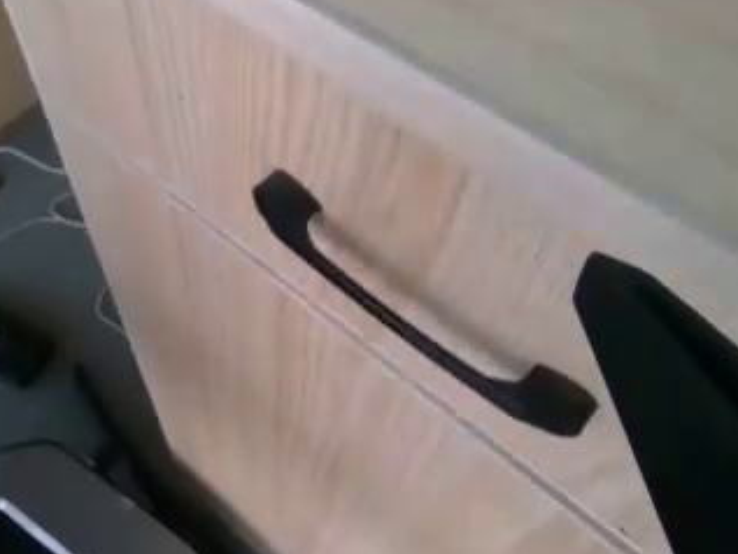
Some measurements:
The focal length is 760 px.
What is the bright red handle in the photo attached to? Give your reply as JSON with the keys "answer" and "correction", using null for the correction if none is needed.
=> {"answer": "a drawer front with a light wood grain", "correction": "The handle is black, not bright red."}
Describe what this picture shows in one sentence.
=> A close, tilted view shows a pale wood-grain cabinet with a black handle on its upper drawer, a dark gripper part at the right, and a floor with cables and dark items at the left.
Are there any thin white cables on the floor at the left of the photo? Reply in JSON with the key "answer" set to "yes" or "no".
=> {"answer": "yes"}
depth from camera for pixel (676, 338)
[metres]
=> 0.110
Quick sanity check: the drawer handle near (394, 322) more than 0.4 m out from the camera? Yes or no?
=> no
